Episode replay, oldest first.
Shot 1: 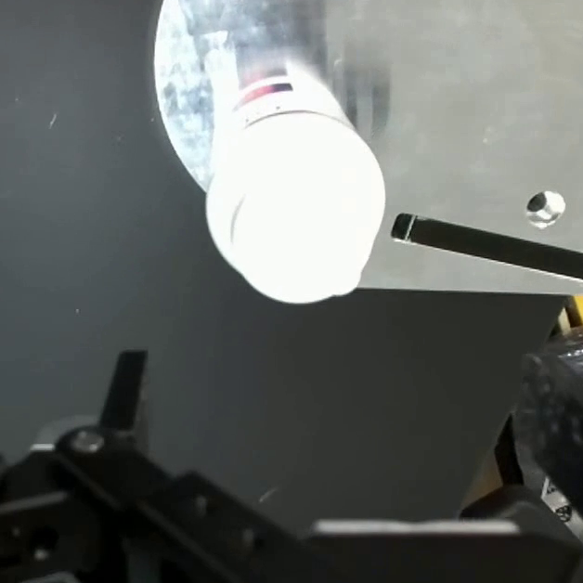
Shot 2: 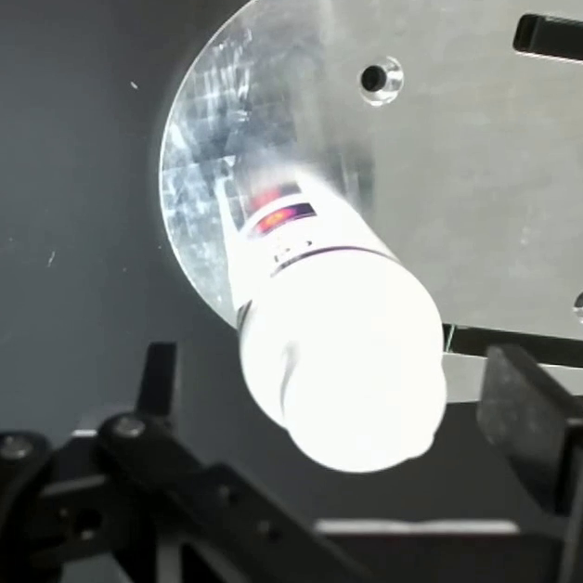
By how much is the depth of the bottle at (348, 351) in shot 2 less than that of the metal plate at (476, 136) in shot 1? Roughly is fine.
108 mm
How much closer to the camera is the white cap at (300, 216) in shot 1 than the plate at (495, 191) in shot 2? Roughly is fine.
57 mm
